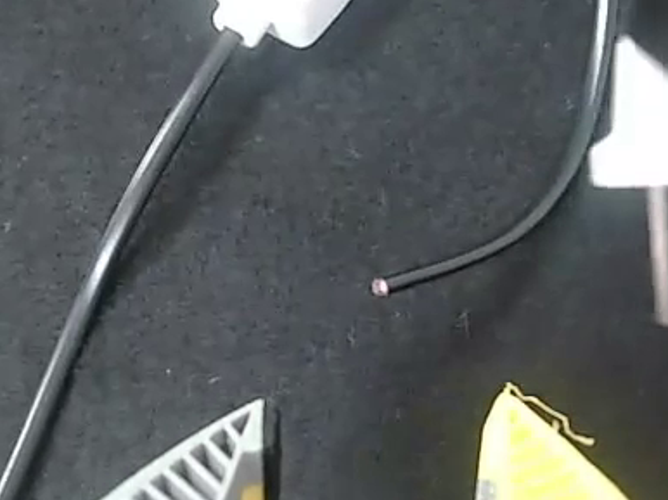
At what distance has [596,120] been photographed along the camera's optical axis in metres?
0.172

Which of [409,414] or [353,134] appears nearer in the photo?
[409,414]

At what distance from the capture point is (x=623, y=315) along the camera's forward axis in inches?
6.19

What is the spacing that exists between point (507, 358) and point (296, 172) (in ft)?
0.208

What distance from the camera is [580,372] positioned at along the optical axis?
0.155m

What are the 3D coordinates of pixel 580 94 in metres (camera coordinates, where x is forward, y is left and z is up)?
(0.176, -0.054, 0.034)

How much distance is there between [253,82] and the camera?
19.1 centimetres

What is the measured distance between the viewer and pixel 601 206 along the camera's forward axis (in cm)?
16.6

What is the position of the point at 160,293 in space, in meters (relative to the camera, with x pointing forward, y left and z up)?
(0.176, 0.039, -0.010)

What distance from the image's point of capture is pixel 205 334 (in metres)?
0.171

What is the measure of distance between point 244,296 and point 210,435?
6.0 cm

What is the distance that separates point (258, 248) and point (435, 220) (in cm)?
4.0

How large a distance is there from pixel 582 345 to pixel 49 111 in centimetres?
13.9

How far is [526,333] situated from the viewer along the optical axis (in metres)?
0.160

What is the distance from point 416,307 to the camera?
16.5 cm

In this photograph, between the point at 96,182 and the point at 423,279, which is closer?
the point at 423,279

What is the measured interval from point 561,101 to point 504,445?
0.294 feet

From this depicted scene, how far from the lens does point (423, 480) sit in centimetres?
15.3

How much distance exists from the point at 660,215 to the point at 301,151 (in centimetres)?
7.9

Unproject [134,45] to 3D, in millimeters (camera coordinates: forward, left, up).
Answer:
(201, 50, 51)
